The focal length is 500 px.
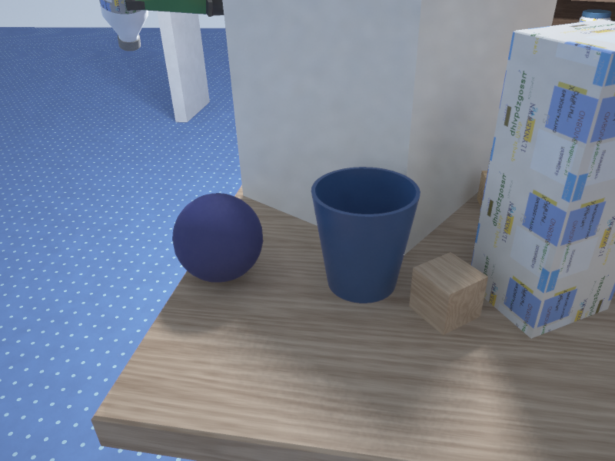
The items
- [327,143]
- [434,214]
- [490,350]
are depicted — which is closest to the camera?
[490,350]

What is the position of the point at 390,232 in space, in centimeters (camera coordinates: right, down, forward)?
(5.8, 0.1, 35.1)

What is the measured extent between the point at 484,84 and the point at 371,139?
139 millimetres

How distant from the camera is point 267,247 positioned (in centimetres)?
46.5

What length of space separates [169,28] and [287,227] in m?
2.167

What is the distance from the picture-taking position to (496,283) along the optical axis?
1.234 feet

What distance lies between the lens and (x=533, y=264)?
0.336m

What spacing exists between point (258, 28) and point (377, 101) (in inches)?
5.23

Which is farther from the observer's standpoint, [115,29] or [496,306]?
[115,29]

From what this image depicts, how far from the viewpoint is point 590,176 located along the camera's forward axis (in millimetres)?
293

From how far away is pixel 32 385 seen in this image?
1.120 metres

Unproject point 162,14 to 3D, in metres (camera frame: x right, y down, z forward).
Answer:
(-0.670, -1.001, 2.315)

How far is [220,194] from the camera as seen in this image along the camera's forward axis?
1.313 ft

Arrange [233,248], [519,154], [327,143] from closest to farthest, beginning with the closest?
1. [519,154]
2. [233,248]
3. [327,143]

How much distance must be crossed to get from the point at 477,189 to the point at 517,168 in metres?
0.218

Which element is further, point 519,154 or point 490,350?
point 490,350

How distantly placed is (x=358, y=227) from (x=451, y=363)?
0.111 m

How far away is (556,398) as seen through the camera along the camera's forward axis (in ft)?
1.022

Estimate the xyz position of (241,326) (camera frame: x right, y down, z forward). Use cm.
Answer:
(-4.9, 7.2, 37.4)

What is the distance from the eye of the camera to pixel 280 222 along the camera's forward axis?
1.650 feet

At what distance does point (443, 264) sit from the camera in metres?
0.371

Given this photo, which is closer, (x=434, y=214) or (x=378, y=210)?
(x=378, y=210)

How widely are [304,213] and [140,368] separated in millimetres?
223
